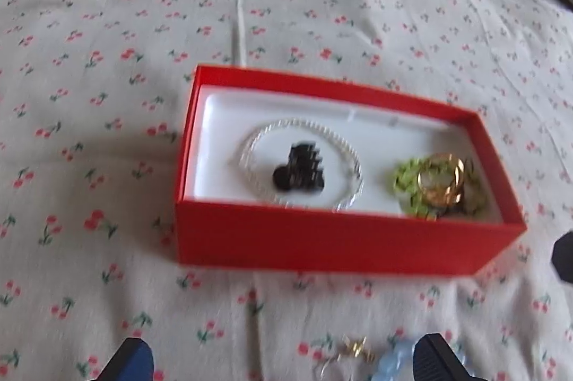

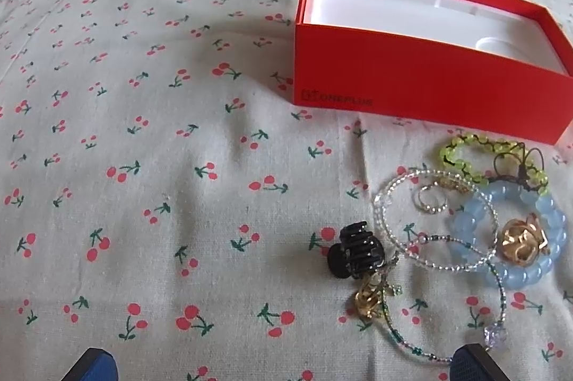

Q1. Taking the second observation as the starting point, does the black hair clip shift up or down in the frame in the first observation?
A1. up

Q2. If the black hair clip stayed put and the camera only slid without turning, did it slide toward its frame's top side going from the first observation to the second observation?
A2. yes

